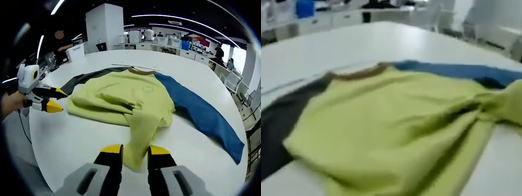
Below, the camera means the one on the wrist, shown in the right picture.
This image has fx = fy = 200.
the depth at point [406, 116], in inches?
9.7 in
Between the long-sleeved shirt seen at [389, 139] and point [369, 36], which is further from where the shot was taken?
point [369, 36]
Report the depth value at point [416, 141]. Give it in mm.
206 mm
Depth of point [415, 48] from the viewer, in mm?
563 mm
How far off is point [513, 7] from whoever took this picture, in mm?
3449 mm
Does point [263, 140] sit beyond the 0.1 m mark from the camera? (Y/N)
Y
